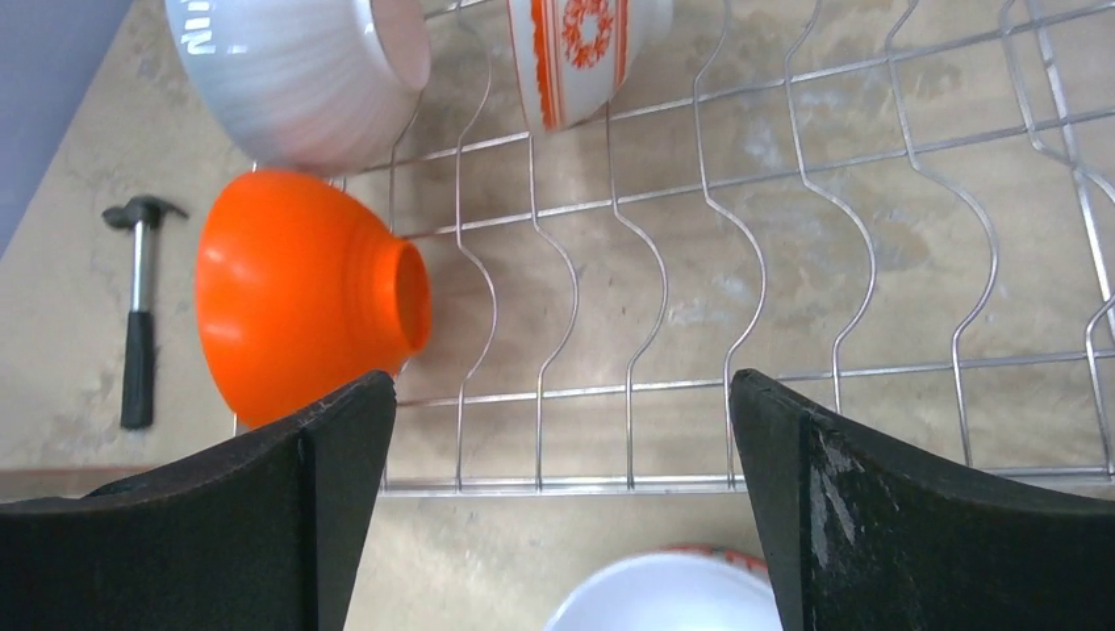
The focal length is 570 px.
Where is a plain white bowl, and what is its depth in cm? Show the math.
Position in the image: (308, 69)
Endpoints: (196, 88), (424, 88)
Size in pixels = 424 - 196 = 228 px
Actual size: about 9.5 cm
Distance = focal length * actual size / size in pixels = 570 * 9.5 / 228 = 23.8 cm
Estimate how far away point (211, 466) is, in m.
0.085
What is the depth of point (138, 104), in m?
0.445
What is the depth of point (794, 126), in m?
0.275
